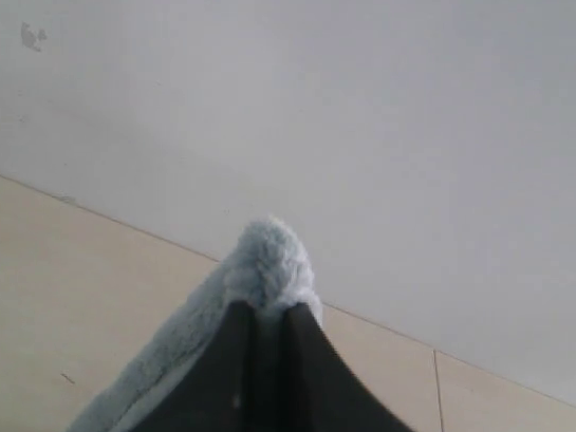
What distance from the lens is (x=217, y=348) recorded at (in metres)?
0.094

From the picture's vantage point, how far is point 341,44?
528mm

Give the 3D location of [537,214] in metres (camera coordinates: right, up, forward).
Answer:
(0.291, 0.002, 0.625)

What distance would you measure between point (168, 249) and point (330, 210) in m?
0.247

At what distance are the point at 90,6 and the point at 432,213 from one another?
0.457m

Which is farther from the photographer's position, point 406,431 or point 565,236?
point 565,236

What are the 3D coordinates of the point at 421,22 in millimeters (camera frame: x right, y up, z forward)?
(127, 185, 501)

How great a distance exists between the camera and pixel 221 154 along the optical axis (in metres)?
0.643

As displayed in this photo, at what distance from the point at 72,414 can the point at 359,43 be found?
1.590ft

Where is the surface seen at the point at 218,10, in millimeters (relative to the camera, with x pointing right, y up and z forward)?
(-71, 210, 525)

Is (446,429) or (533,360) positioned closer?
(446,429)

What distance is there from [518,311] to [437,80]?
1.204ft

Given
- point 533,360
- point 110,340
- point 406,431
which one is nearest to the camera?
point 406,431

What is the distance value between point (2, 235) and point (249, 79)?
0.381 metres

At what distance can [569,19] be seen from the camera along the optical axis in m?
0.479

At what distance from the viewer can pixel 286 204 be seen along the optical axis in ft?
2.219

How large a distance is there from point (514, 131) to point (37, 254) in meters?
0.586

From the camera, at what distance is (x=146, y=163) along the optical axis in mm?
671

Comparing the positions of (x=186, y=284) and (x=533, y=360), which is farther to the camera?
(x=533, y=360)

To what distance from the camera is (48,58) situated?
0.594m

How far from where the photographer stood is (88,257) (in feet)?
2.265

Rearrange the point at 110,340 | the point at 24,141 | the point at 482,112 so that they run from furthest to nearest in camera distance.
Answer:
the point at 24,141, the point at 110,340, the point at 482,112

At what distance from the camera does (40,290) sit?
2.065 feet
